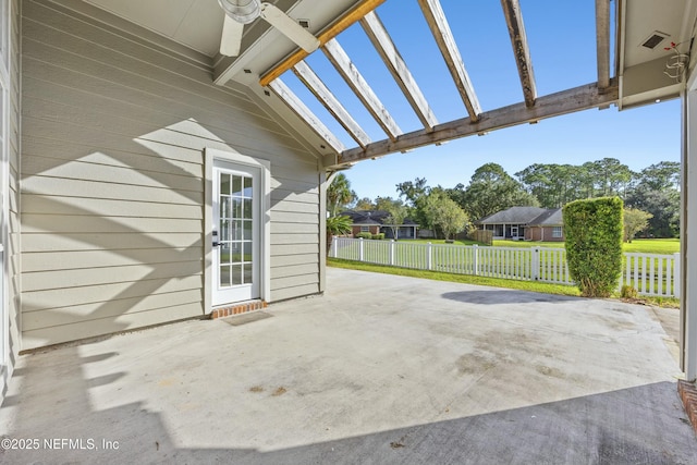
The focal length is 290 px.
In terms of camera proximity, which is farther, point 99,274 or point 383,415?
point 99,274

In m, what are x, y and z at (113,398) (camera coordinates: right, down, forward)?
(-1.60, 1.13, 2.00)

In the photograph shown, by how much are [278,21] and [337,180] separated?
13246 millimetres

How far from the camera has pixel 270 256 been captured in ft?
14.8

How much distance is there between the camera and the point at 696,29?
1912mm

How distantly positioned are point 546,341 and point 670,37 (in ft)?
9.11

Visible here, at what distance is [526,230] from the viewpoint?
1097 inches

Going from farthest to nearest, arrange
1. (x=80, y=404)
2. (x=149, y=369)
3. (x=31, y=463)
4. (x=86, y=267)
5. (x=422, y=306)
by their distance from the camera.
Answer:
(x=422, y=306) > (x=86, y=267) > (x=149, y=369) > (x=80, y=404) > (x=31, y=463)

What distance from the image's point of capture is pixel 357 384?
222cm

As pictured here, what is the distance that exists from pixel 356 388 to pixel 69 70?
396cm

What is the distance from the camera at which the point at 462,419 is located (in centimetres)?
181

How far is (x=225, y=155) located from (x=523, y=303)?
506 cm

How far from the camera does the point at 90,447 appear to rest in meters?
1.54

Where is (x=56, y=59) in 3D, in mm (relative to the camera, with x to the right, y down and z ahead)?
(-2779, -1646, 2787)

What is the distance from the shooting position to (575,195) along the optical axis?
1528 inches

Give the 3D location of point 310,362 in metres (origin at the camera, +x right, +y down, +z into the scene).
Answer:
(-0.33, 1.15, 2.61)

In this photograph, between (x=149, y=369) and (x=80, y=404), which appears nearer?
(x=80, y=404)

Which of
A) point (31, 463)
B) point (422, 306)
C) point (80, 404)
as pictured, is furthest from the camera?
point (422, 306)

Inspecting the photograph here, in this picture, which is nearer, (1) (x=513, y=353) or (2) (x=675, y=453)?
(2) (x=675, y=453)

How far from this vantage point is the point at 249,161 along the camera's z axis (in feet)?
14.0

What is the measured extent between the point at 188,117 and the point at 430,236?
1177 inches

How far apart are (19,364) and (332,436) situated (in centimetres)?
280

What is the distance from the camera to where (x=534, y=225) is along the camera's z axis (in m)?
26.5
